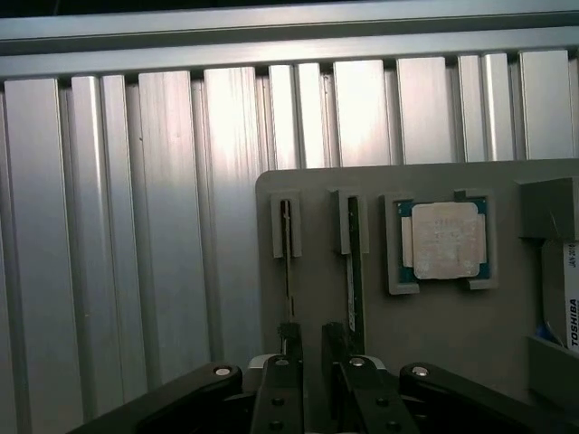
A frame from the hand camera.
Q: Is the spot at (169, 22) less than 10 cm away from where the picture was taken? (yes/no)
A: no
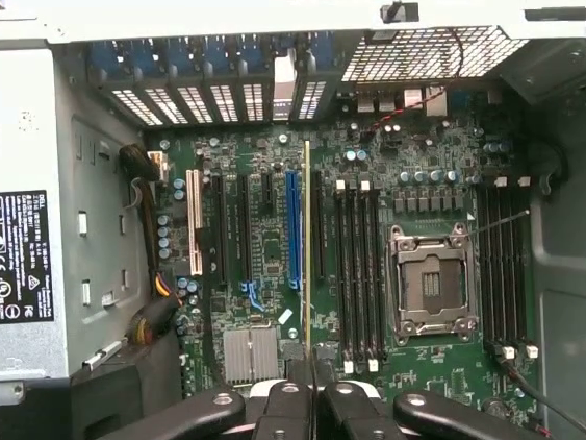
Q: Is the spot at (577, 278) less than 20 cm away from where the picture was taken? (yes/no)
A: no
